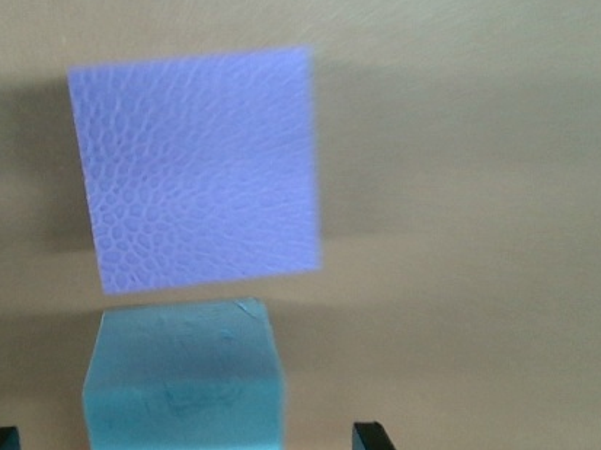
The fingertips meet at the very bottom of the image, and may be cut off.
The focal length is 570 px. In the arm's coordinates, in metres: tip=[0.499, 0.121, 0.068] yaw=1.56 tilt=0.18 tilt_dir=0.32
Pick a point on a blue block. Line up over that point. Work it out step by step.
Blue block: pixel (186, 434)
Spot straight below the gripper: (187, 436)
Gap right in the picture ≈ 0.000 m
Gap up in the picture ≈ 0.007 m
Picture right, in the arm's axes = (cos(yaw), sin(yaw)) = (cos(1.56), sin(1.56)) = (0.011, 1.000)
Picture up, in the arm's axes = (-sin(yaw), cos(yaw)) = (-1.000, 0.011)
Move = gap right * picture right + gap up * picture up = 0.000 * (0.011, 1.000) + 0.007 * (-1.000, 0.011) = (-0.007, 0.000) m
New position = tip + move = (0.499, 0.121) + (-0.007, 0.000) = (0.492, 0.121) m
Length of the move = sqrt((-0.007)^2 + 0.000^2) = 0.007 m
Already lined up (within 0.02 m)? 0.007 < 0.02, so yes
